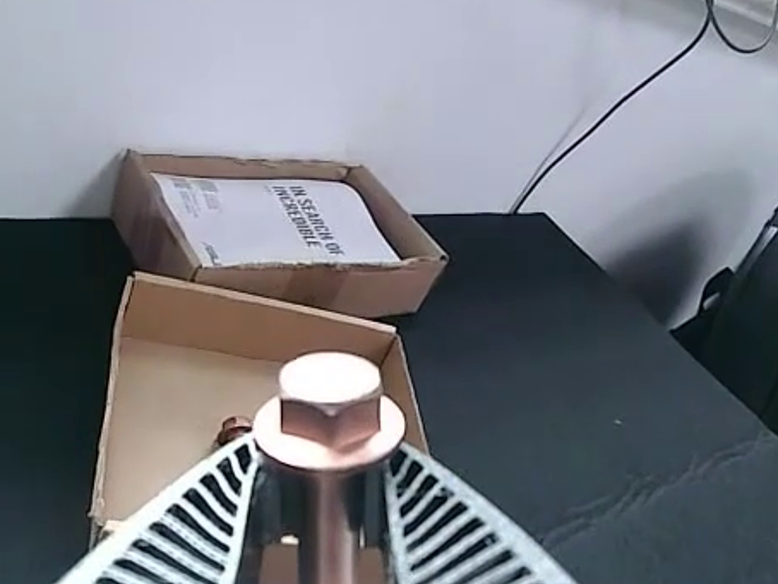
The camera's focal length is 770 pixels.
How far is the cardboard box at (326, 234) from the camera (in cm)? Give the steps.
Physical size ≈ 21.6 cm
Opposite edges: (115, 190), (446, 259)
Apparent size = √((446 - 115)² + (259 - 190)²) = 338 px
Distance from the camera = focal length · physical size / apparent size = 770 · 21.6 / 338 = 49.2 cm
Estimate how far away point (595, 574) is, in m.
0.453
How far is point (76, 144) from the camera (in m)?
0.445
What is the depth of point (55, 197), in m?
0.461
